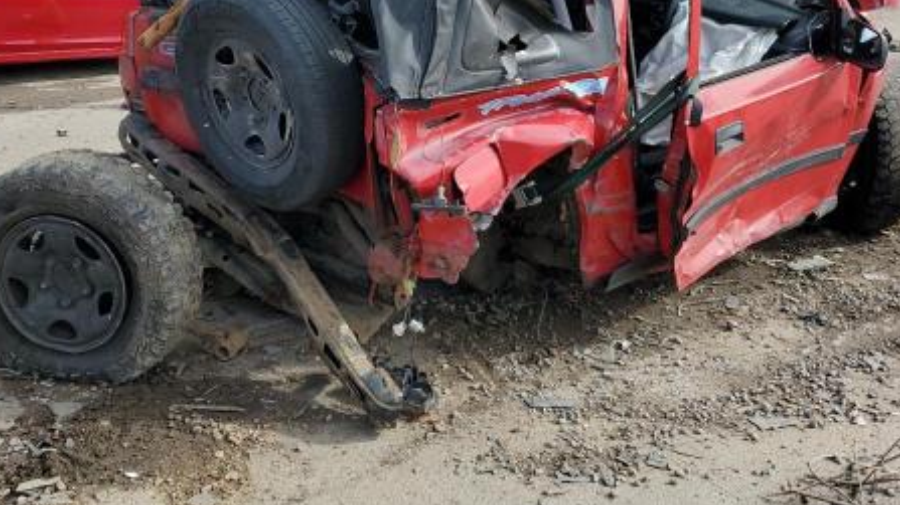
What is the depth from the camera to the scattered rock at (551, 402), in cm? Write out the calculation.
Edge pixels: (523, 402), (579, 402)
Actual span across the view ≈ 19.2 cm
Apparent span = 579 - 523 = 56 px
Focal length ≈ 1030 px
Distance from the camera = focal length · actual span / apparent span = 1030 · 19.2 / 56 = 353.1 cm
